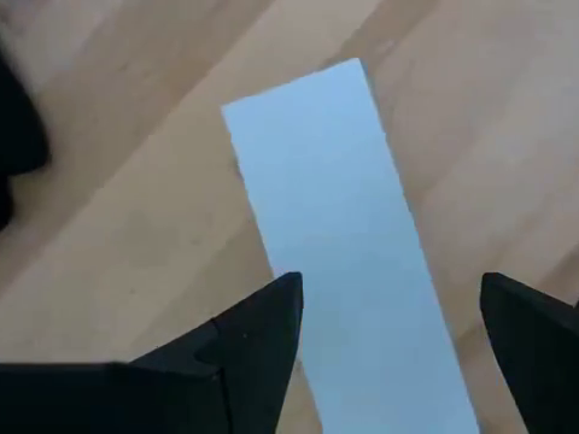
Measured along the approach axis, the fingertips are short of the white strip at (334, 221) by 3.0 cm.
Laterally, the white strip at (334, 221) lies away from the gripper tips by 1.4 cm to the left.
